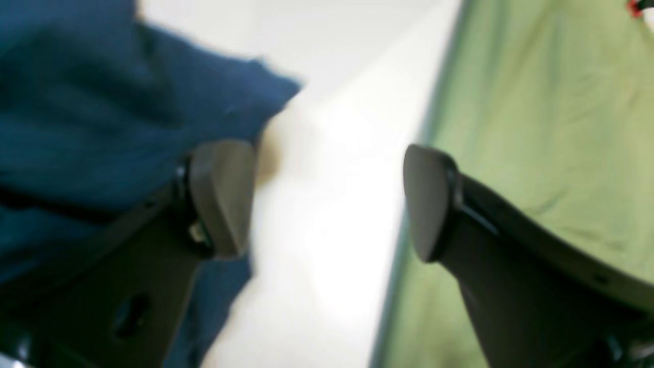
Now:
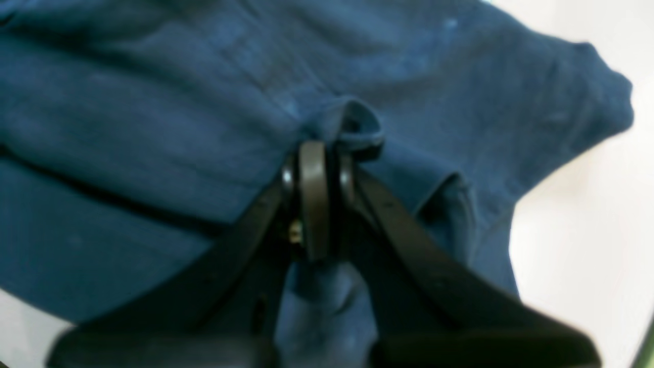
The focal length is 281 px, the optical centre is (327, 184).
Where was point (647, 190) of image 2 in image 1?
[339, 169]
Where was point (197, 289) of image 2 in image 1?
on the gripper
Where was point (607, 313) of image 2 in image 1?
[322, 270]
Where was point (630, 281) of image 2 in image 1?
[338, 241]
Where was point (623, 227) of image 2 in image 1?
[323, 199]
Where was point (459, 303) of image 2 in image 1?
on the gripper
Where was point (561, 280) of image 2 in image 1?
[272, 246]
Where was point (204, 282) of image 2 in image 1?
on the gripper
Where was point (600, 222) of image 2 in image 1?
[302, 196]
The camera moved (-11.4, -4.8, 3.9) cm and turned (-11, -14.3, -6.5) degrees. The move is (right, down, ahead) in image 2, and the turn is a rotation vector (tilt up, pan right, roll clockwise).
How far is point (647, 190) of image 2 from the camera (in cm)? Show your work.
Match in image 1: (339, 169)
Lens distortion: too large to triangulate
Estimated depth ≈ 15.1 cm
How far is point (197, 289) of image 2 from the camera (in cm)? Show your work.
Match in image 1: it moves with the camera, so can't triangulate
Estimated depth ≈ 5.3 cm
